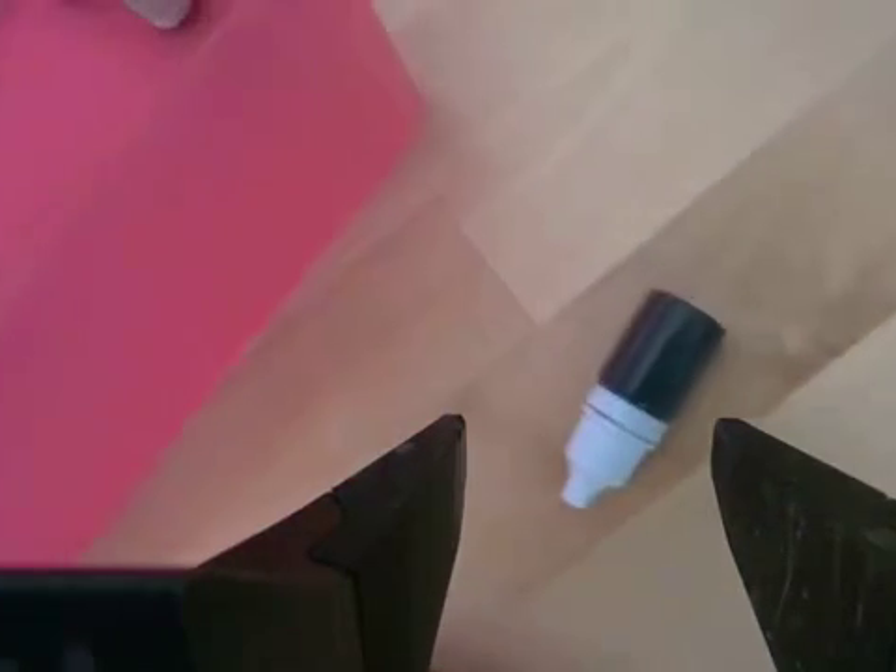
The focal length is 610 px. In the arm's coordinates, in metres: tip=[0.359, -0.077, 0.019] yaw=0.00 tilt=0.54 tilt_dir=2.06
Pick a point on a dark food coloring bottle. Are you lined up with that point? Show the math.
Dark food coloring bottle: pixel (650, 385)
Where the gripper would land: (614, 435)
Gap right in the image ≈ 0.008 m
Gap up in the image ≈ 0.010 m
Image right, in the arm's axes = (cos(yaw), sin(yaw)) = (cos(0.00), sin(0.00)) = (1.000, 0.000)
Image up, in the arm's axes = (-sin(yaw), cos(yaw)) = (0.000, 1.000)
Move = gap right × image right + gap up × image up = 0.008 × (1.000, 0.000) + 0.010 × (0.000, 1.000) = (0.008, 0.010) m
Goal = tip + move = (0.359, -0.077) + (0.008, 0.010) = (0.367, -0.067) m
Length of the move = √(0.008² + 0.010²) = 0.013 m
Lined up (within 0.02 m)? 0.013 < 0.02, so yes
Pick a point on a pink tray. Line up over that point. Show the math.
Pink tray: pixel (152, 245)
Where the gripper would land: (614, 435)
Gap right in the image ≈ -0.149 m
Gap up in the image ≈ 0.056 m
Image right, in the arm's axes = (cos(yaw), sin(yaw)) = (cos(0.00), sin(0.00)) = (1.000, 0.000)
Image up, in the arm's axes = (-sin(yaw), cos(yaw)) = (0.000, 1.000)
Move = gap right × image right + gap up × image up = -0.149 × (1.000, 0.000) + 0.056 × (0.000, 1.000) = (-0.149, 0.056) m
Goal = tip + move = (0.359, -0.077) + (-0.149, 0.056) = (0.210, -0.021) m
Length of the move = √((-0.149)² + 0.056²) = 0.159 m
Lined up already (within 0.02 m)? 0.159 ≥ 0.02, so no
